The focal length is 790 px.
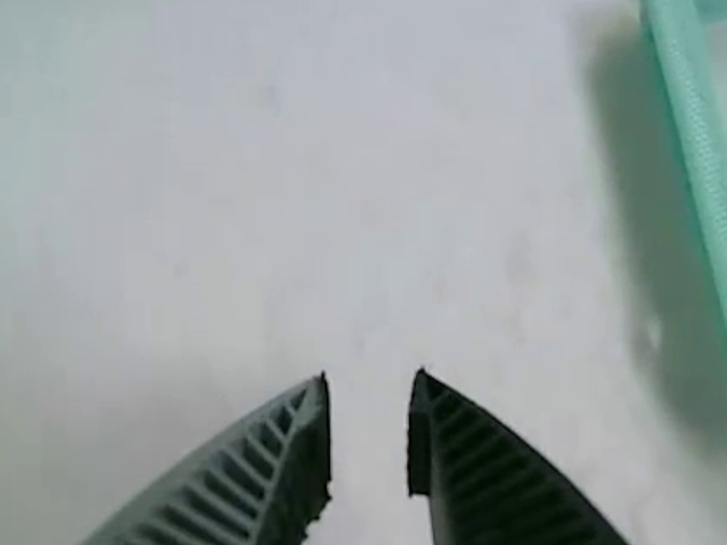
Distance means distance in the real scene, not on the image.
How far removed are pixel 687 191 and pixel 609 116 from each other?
3.4 centimetres

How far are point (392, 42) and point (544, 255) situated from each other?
0.090m

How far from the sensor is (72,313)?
24.4cm

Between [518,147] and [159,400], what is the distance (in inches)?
5.03

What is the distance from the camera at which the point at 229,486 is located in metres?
0.103

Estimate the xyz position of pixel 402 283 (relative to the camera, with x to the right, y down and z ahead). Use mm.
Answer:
(11, 3, 225)

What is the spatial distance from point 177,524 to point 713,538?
0.139 meters

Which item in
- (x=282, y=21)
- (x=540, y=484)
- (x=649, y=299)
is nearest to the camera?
(x=540, y=484)

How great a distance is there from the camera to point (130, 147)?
26.3cm

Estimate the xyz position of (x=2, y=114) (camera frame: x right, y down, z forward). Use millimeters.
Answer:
(-128, -56, 281)

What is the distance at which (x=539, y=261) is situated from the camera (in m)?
0.219

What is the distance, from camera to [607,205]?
0.221 m

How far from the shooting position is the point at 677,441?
7.65 inches

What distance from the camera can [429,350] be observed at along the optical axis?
217mm

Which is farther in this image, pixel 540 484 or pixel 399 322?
pixel 399 322

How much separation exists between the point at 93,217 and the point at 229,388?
0.078 meters

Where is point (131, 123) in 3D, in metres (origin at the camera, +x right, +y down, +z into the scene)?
(-0.078, -0.051, 0.267)

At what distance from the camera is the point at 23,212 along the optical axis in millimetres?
262

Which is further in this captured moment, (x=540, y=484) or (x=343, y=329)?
(x=343, y=329)

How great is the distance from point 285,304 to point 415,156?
60 millimetres

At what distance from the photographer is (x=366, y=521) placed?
203mm

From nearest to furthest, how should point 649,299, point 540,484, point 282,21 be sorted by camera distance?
point 540,484, point 649,299, point 282,21

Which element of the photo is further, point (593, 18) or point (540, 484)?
point (593, 18)
